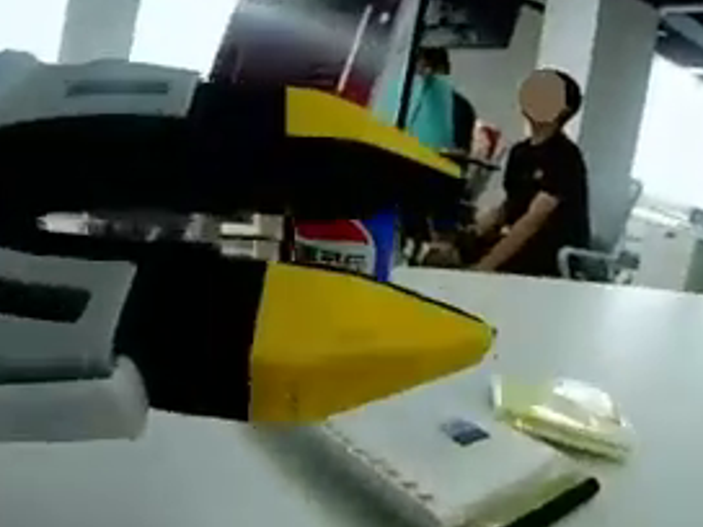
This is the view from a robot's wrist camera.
Who is nearer to the camera, point 634,275 or point 50,481? Tell me briefly.
Between point 634,275 and point 50,481, the one more in the foreground is point 50,481.
Who is nearer to the camera, point 122,19 or point 133,445? Tell me briefly.
Between point 122,19 and point 133,445, the one more in the foreground is point 133,445.
Who is nearer to the camera, point 492,220 or point 200,32? Tell me briefly.
Between point 492,220 and point 200,32, the one more in the foreground is point 492,220.
